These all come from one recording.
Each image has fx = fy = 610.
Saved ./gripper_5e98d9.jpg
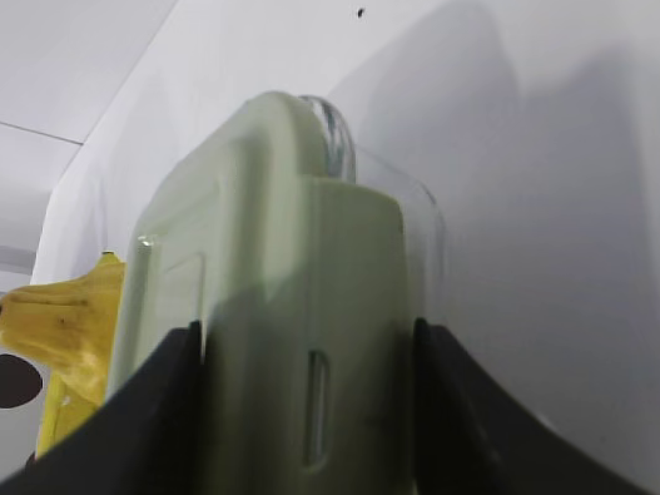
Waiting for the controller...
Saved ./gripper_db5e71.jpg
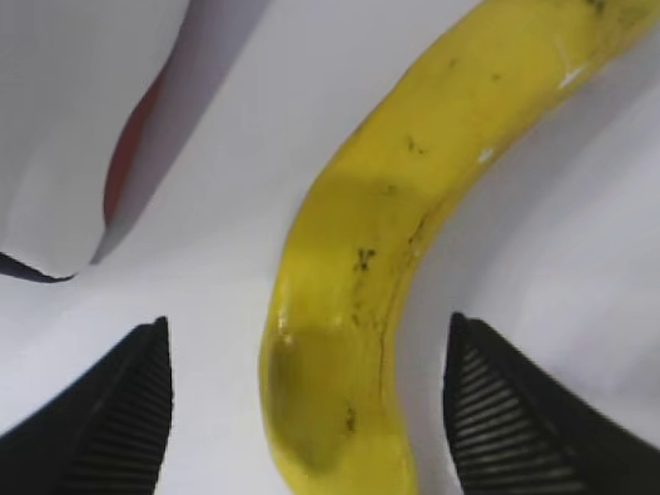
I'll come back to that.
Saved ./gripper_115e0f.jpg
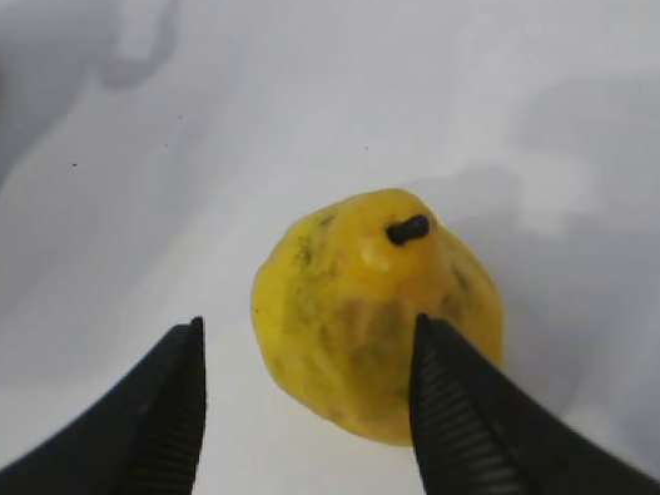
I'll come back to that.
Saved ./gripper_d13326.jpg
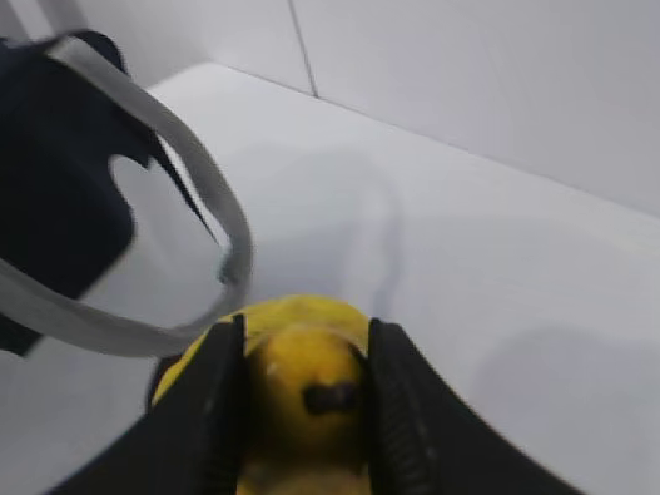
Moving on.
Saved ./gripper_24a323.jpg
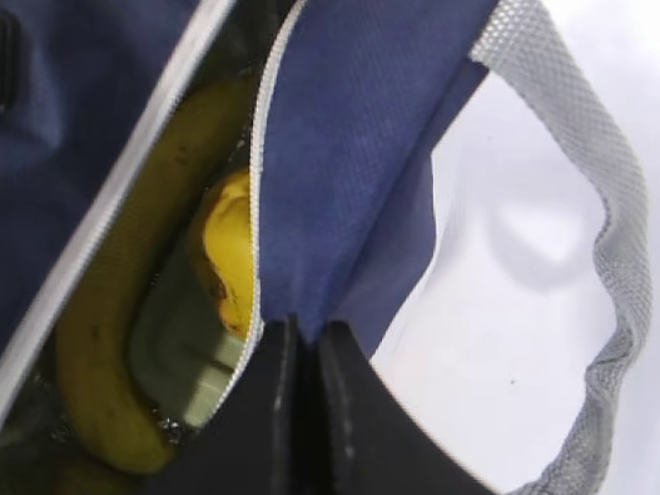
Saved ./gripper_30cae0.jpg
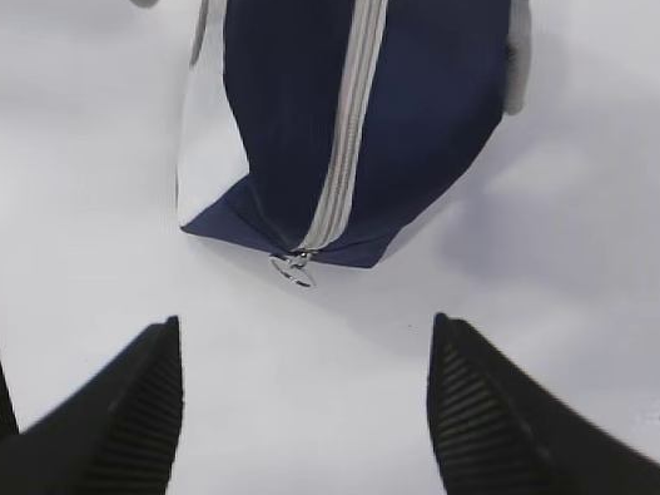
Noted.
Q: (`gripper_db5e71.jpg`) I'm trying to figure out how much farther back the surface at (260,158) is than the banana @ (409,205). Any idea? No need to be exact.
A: 5 cm
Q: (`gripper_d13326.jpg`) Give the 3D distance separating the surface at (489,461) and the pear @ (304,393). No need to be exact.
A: 4 cm
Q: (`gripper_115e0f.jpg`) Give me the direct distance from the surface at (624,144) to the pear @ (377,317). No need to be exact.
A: 15 cm
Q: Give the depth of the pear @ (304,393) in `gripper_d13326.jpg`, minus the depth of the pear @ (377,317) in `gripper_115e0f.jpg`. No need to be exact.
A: -4 cm
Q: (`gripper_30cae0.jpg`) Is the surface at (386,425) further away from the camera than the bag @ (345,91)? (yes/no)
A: yes
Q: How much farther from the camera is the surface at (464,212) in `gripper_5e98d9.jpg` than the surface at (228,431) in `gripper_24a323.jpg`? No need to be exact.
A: 8 cm
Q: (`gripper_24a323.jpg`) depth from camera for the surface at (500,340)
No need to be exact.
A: 35 cm
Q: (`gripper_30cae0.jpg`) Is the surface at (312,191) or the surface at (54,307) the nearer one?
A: the surface at (312,191)
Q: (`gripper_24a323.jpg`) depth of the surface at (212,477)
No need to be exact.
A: 7 cm
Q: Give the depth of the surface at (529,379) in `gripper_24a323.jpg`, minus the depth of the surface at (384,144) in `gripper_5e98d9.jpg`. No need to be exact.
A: 14 cm
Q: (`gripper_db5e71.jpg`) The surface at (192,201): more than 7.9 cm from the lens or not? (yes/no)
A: yes
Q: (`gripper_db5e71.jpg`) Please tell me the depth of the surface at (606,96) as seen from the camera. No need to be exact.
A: 19 cm
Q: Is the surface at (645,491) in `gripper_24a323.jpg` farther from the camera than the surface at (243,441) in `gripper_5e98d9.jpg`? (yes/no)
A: yes
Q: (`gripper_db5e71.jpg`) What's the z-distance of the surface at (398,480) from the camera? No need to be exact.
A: 14 cm
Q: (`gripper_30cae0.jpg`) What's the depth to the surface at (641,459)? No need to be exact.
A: 8 cm
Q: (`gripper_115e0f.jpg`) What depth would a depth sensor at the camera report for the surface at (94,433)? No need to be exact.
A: 8 cm
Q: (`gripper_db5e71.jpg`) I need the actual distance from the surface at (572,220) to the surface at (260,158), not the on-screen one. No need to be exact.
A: 10 cm
